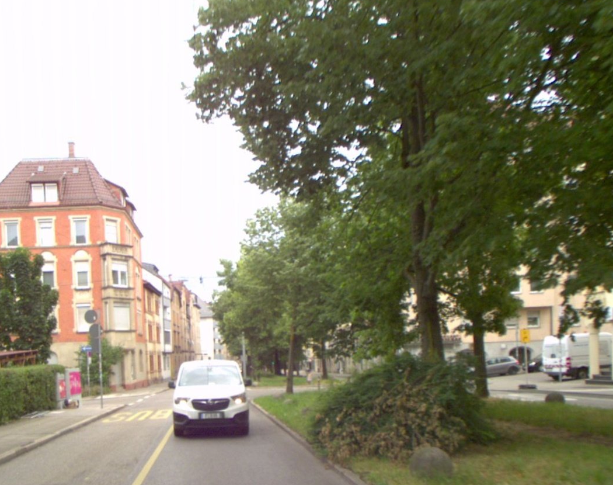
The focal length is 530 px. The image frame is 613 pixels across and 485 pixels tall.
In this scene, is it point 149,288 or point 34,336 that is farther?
point 149,288

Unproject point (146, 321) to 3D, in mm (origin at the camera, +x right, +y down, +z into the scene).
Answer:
(-15795, 7213, 50458)

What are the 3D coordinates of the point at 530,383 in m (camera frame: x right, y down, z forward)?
(11.69, 7.55, 30.09)

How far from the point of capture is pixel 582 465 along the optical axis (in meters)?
6.88

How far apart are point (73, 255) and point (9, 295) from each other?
54.6ft

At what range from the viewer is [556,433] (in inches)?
392

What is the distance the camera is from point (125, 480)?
7.27m

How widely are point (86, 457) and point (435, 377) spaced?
22.1 ft

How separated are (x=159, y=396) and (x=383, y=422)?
25416 mm

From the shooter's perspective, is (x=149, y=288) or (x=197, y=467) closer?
(x=197, y=467)

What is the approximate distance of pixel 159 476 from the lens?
7.56 metres

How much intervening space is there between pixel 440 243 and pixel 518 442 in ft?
11.4

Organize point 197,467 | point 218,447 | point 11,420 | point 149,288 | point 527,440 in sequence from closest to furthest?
1. point 197,467
2. point 527,440
3. point 218,447
4. point 11,420
5. point 149,288

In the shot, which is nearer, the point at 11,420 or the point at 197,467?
the point at 197,467

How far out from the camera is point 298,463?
848 cm

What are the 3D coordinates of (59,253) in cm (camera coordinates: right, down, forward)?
(-1816, 42, 3731)

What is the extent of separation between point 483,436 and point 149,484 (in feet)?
16.4

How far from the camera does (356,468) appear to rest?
290 inches

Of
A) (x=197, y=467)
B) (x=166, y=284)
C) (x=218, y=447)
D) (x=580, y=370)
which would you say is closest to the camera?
(x=197, y=467)

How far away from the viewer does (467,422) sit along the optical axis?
7922 millimetres

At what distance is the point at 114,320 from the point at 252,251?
18.7m

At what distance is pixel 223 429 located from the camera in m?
11.1

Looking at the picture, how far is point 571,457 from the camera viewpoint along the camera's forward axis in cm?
745
